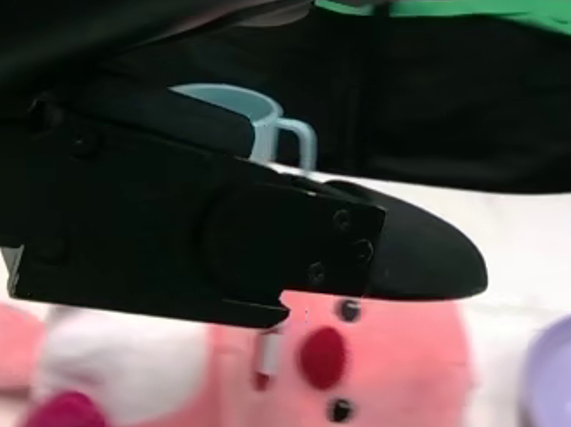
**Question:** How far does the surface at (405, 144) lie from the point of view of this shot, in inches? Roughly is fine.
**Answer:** 40 inches

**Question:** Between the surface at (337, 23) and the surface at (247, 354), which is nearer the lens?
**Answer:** the surface at (247, 354)

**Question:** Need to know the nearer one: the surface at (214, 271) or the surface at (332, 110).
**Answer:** the surface at (214, 271)

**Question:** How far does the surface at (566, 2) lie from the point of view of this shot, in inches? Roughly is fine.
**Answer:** 38 inches

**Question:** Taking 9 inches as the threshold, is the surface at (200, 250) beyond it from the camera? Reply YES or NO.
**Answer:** NO

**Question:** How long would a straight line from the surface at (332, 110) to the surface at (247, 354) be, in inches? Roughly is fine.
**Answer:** 30 inches

